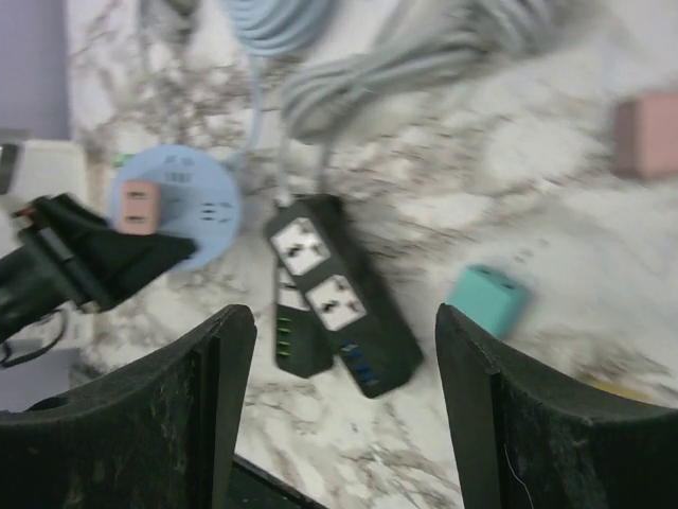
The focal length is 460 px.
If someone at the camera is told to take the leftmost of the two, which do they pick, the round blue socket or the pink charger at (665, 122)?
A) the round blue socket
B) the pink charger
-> A
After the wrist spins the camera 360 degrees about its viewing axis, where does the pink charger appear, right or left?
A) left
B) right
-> B
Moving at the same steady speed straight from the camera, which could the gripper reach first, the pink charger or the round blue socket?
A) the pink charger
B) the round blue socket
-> A
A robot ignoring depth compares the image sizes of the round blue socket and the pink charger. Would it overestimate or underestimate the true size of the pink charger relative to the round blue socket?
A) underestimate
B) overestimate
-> B
